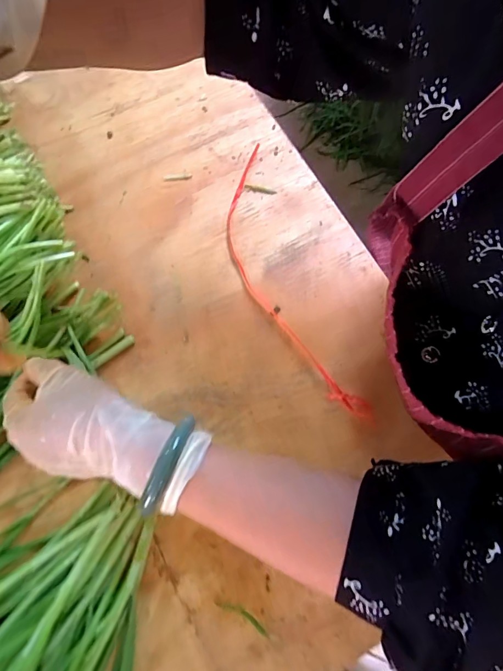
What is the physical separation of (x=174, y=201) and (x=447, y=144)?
0.943 ft

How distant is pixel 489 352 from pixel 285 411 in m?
0.17

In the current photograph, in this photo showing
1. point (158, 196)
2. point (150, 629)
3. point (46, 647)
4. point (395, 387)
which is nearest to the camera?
point (46, 647)

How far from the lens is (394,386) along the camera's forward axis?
0.37 meters

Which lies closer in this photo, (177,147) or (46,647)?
(46,647)

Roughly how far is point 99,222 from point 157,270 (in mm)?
87

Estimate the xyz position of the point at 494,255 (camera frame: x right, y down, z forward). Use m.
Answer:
(0.140, -0.046, 0.226)

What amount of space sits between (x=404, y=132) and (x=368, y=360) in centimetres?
20.8

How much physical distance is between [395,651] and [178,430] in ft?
0.55

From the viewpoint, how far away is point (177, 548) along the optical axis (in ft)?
1.06

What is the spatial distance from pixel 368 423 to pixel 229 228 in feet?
0.77

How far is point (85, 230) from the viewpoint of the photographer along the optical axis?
40.4 centimetres

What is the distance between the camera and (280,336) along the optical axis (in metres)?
0.38

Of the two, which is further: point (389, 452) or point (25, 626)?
point (389, 452)

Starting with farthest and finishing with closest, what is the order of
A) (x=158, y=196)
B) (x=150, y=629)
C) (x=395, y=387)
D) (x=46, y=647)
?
(x=158, y=196) > (x=395, y=387) > (x=150, y=629) > (x=46, y=647)

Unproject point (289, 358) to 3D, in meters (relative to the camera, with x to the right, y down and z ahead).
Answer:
(0.036, 0.022, 0.372)

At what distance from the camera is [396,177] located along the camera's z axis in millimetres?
1058

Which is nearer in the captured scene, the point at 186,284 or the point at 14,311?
the point at 14,311

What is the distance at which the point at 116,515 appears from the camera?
301mm

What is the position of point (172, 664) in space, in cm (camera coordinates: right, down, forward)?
(-6.0, 25.2, 30.1)

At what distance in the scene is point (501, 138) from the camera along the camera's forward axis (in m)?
0.18

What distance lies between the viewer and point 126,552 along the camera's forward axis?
30.1cm

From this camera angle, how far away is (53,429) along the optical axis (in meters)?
0.24
